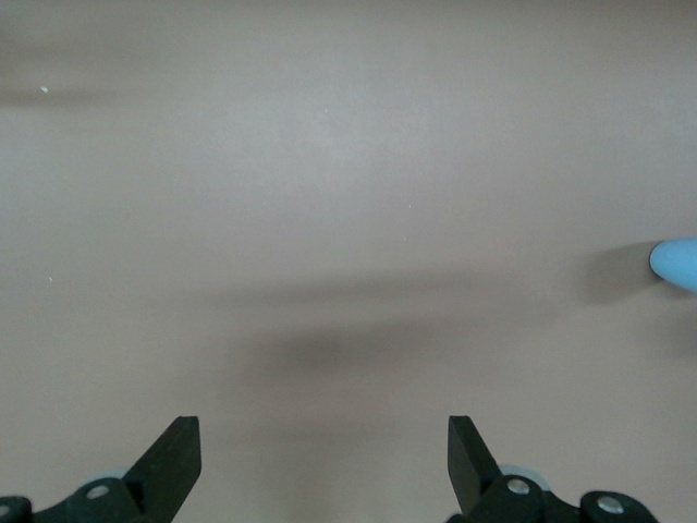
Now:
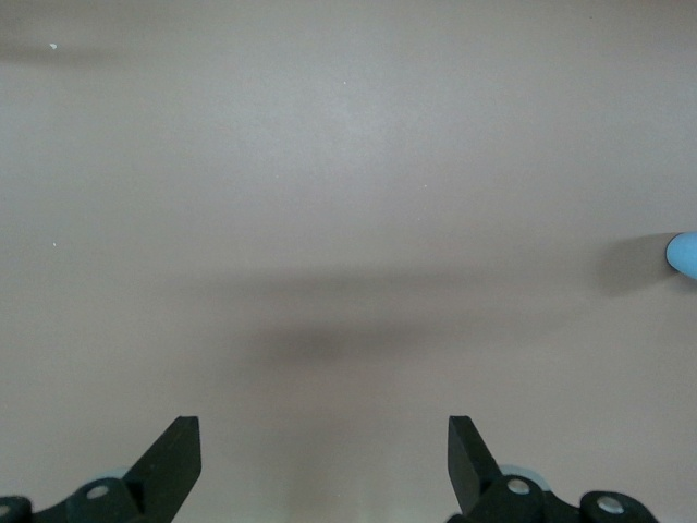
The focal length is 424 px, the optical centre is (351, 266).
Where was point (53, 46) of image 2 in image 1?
[45, 89]
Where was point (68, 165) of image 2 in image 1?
[61, 201]
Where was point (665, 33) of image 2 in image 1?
[632, 50]
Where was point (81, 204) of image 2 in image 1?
[75, 238]
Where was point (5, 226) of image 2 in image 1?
[2, 263]
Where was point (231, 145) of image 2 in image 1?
[219, 175]
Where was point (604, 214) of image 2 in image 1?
[586, 225]
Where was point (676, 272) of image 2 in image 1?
[660, 280]
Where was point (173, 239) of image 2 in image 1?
[166, 268]
